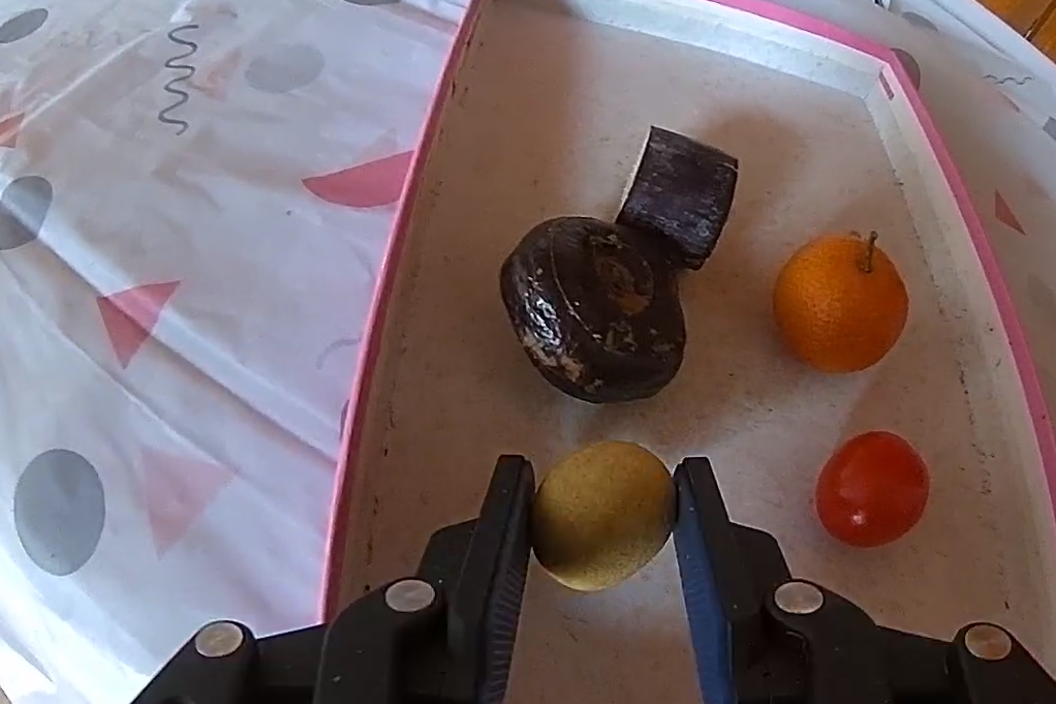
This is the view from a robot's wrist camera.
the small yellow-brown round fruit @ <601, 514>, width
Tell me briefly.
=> Around 0.028 meters, I'd say.
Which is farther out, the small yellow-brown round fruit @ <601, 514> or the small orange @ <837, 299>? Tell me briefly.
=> The small orange is the farther one.
